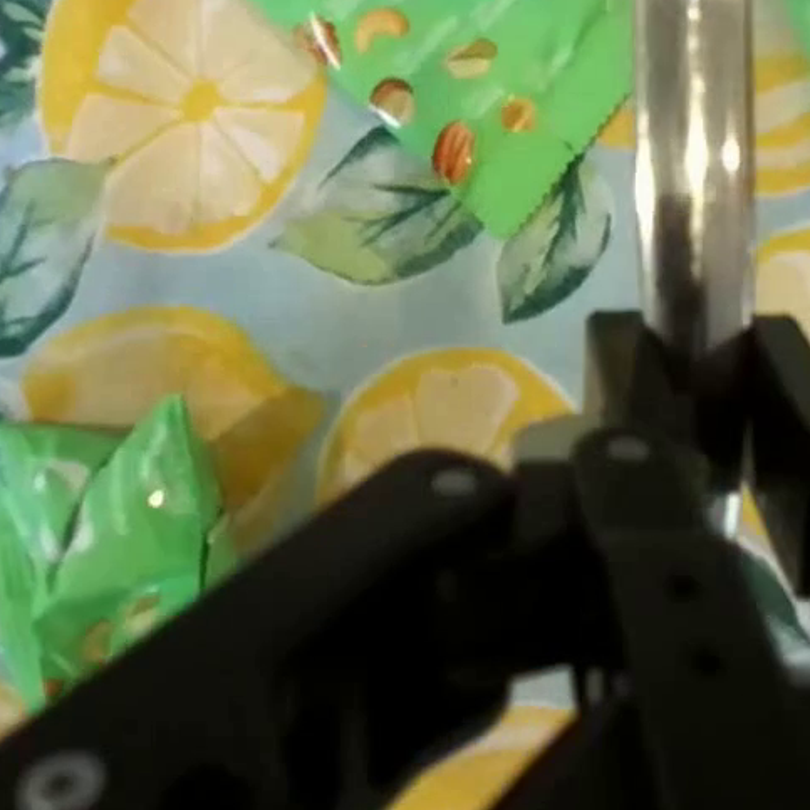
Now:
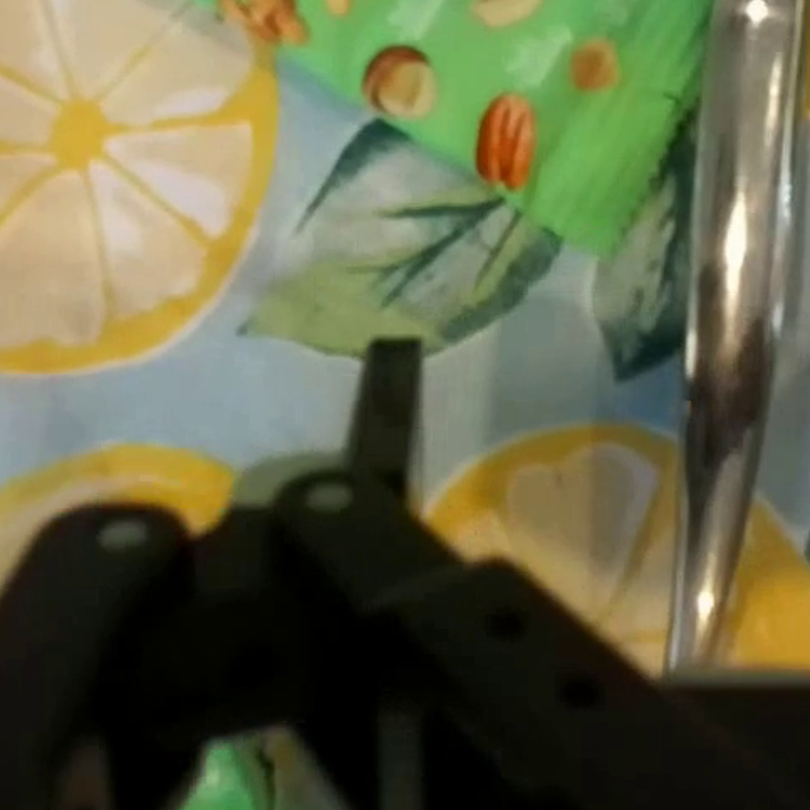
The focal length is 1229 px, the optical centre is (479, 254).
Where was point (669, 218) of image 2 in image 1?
[555, 222]
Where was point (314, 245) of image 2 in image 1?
[327, 198]
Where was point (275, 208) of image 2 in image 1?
[308, 170]
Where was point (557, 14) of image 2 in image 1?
[497, 76]
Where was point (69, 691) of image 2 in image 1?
on the gripper
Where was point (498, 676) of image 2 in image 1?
on the gripper
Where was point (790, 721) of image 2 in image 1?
on the gripper
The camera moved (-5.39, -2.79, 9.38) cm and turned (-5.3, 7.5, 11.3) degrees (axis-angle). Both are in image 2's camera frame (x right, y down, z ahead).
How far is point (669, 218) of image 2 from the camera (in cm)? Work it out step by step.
In image 1: (555, 222)
Lens distortion: small
Corrected for the turn = (555, 222) rotated by (5.3, -7.5, -11.3) degrees = (376, 110)
Shift in x = 376 - 669 = -293 px
Pixels from centre = 376 - 479 = -103 px
Depth = (focal length * move right - pixels from centre * move ahead) / shift = (1229 * (-5.39) - (-103) * 9.38) / (-293) = (-6624.31 - (-966.14)) / (-293) = -5658.17 / (-293) = 19.3 cm
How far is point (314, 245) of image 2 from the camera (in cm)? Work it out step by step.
In image 1: (327, 198)
Lens distortion: small
Corrected for the turn = (327, 198) rotated by (5.3, -7.5, -11.3) degrees = (139, 129)
Shift in x = 139 - 314 = -175 px
Pixels from centre = 139 - 479 = -340 px
Depth = (focal length * move right - pixels from centre * move ahead) / shift = (1229 * (-5.39) - (-340) * 9.38) / (-175) = (-6624.31 - (-3189.2)) / (-175) = -3435.11 / (-175) = 19.6 cm
